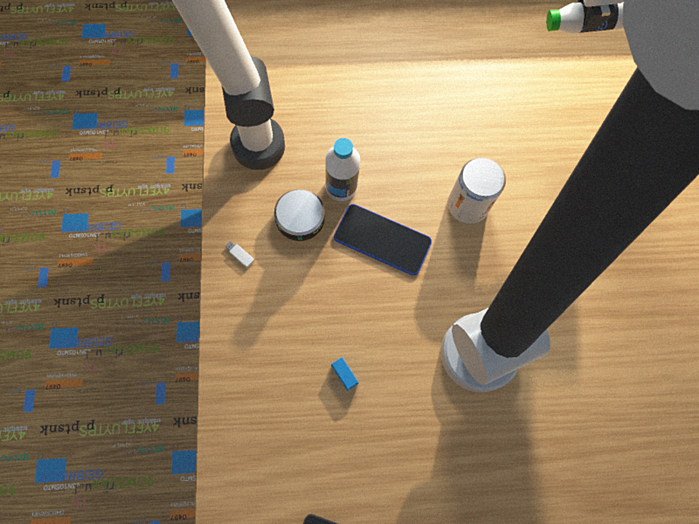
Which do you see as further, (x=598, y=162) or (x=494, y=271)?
(x=494, y=271)

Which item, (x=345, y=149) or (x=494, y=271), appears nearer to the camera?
(x=345, y=149)

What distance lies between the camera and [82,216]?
1.938 metres

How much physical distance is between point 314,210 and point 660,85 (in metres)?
0.703

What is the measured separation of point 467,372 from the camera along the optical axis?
895 millimetres

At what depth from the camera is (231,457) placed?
2.874 ft

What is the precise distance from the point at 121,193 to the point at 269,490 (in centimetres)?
140.8

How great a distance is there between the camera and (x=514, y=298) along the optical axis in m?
0.629

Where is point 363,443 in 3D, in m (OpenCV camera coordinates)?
(0.021, 0.278, 0.889)

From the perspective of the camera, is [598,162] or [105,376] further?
[105,376]

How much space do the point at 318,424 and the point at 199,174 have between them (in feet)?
4.348

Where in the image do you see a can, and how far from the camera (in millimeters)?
(299, 215), 968 millimeters

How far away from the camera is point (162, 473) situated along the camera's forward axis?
1692mm

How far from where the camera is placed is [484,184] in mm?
915

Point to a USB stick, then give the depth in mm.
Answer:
(239,254), 970 mm

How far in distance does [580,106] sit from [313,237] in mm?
570

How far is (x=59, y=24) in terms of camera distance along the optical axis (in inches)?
85.86

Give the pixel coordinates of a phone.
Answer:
[383, 239]

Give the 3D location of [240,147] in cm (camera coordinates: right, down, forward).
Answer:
(-18.9, -19.9, 100.5)

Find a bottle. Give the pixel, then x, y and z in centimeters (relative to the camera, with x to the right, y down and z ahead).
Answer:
[342,170], at (-1.2, -14.5, 91.8)

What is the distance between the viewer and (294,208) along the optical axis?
97.2 cm
